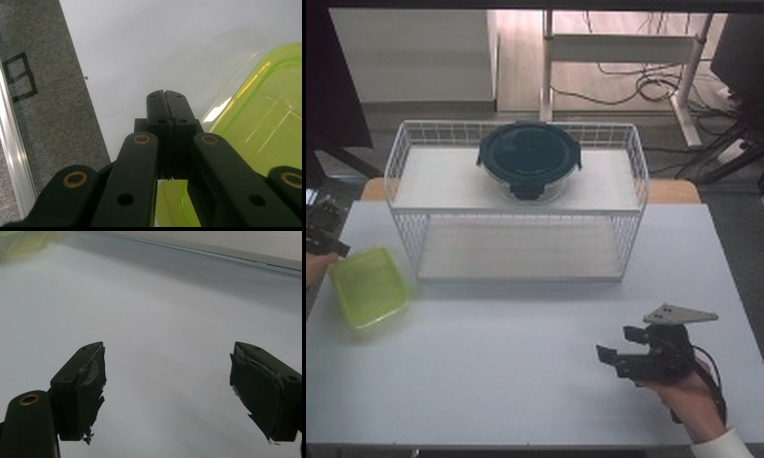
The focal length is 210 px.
### Give me the range from the camera to the lime-green plastic container at 290,109.
a. 0.065 m b. 0.033 m c. 0.128 m
c.

### Distance of the spot at pixel 82,131 from the lens?
a. 0.490 m b. 0.861 m c. 2.656 m d. 1.512 m
b.

### Farther one, the spot at pixel 9,11 or the spot at pixel 166,62?
a. the spot at pixel 166,62 b. the spot at pixel 9,11
b.

### With the spot at pixel 182,161 as zero, what's the depth of the spot at pixel 90,158?
a. 1.832 m b. 1.182 m c. 0.763 m d. 0.492 m
c.

### The spot at pixel 215,137 — depth?
a. 0.040 m b. 0.079 m c. 0.157 m
b.

### Tell me how far into the scene the spot at pixel 43,24 sits, measured from the camera.
a. 0.361 m b. 0.922 m c. 1.473 m d. 0.577 m
b.

### Between the spot at pixel 90,158 and the lime-green plastic container at 290,109, what's the distance?
a. 0.821 m b. 1.667 m
a.

